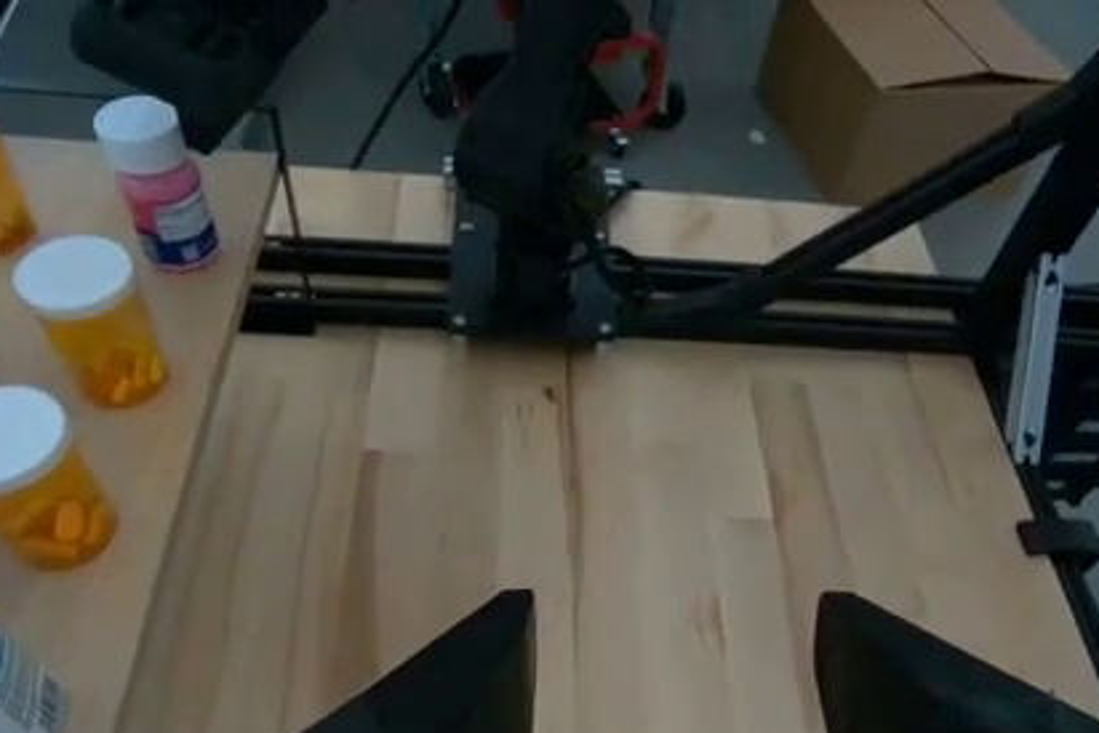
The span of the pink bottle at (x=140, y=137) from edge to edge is 1.4 inches.
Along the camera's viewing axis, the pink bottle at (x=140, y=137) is 15.5 inches out.
